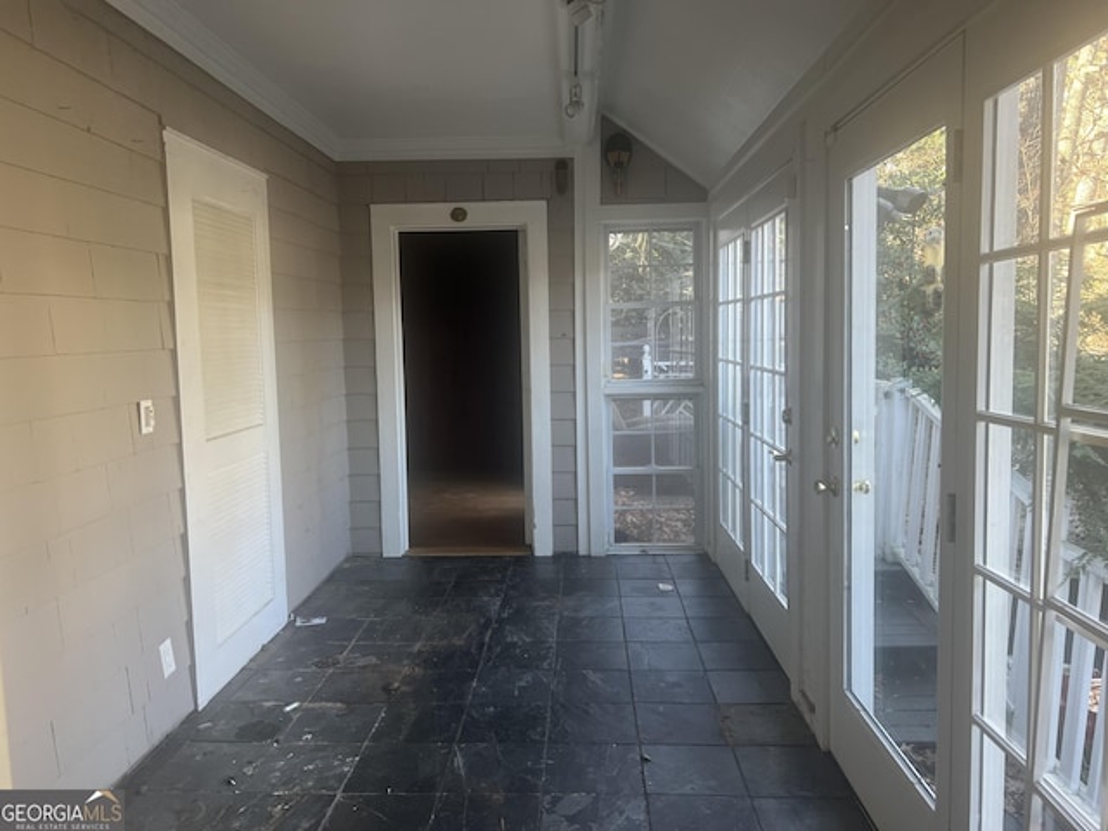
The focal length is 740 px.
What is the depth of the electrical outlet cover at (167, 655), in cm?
261.7
